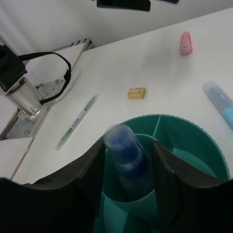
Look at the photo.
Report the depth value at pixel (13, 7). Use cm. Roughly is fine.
71 cm
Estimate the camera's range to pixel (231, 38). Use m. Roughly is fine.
0.38 m
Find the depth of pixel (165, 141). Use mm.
210 mm
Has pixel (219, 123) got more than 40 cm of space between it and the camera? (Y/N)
N
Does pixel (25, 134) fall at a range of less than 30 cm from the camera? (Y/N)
N
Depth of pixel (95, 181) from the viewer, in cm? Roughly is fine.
11 cm
